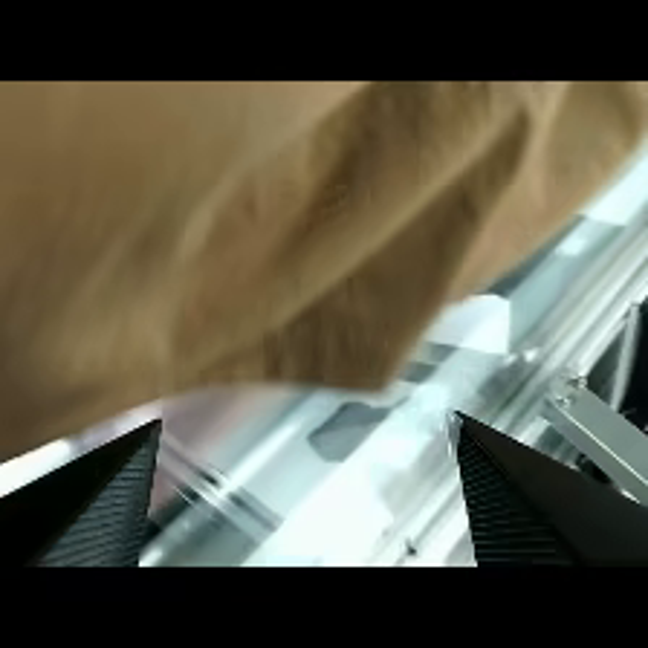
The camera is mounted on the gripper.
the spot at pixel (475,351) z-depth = 35 centimeters
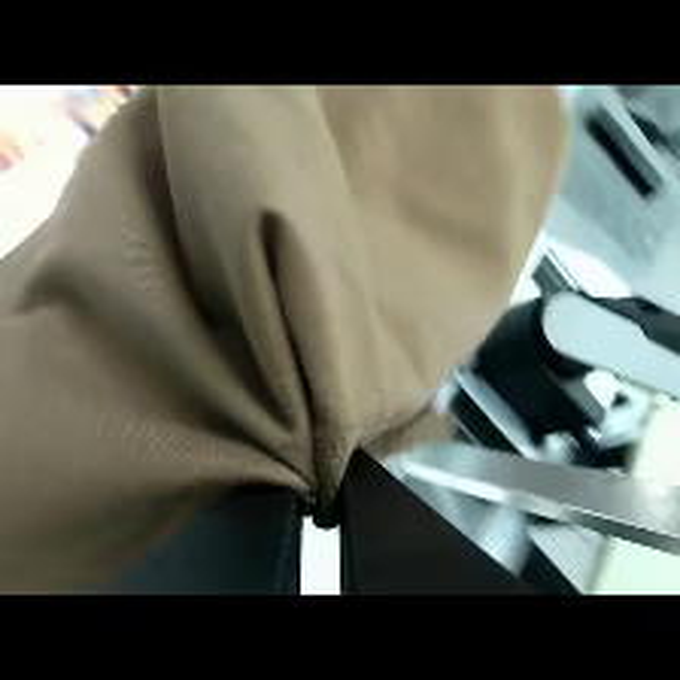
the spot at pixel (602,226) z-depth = 94 centimeters
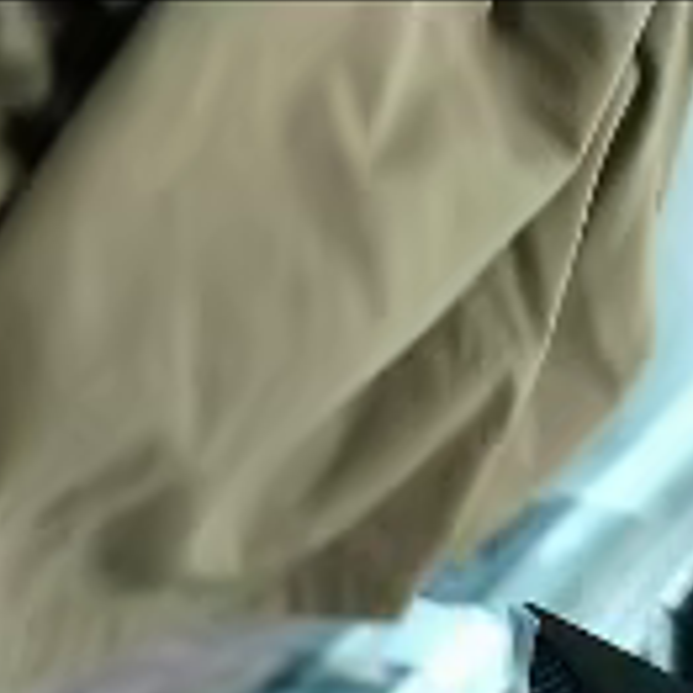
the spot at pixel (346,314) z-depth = 38 centimeters
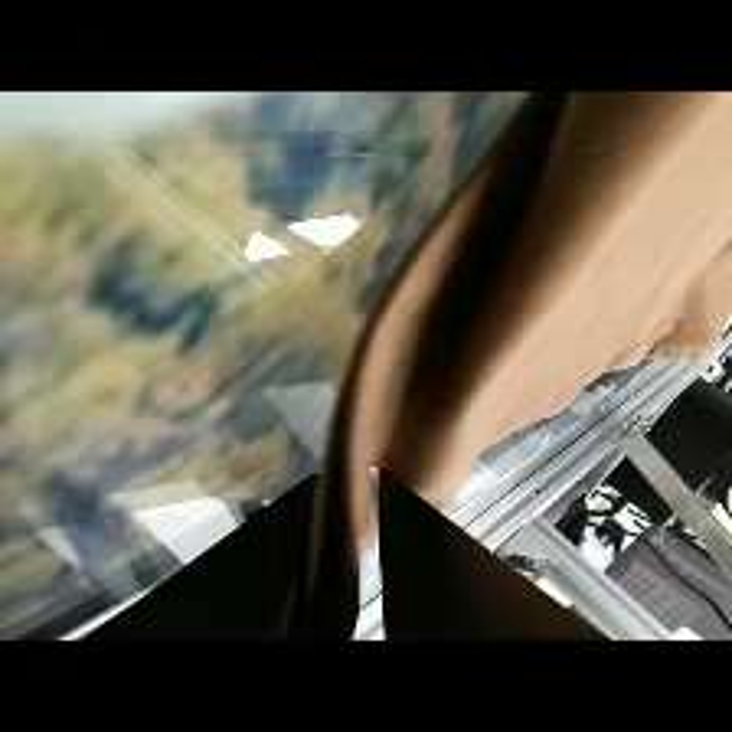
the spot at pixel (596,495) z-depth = 77 centimeters
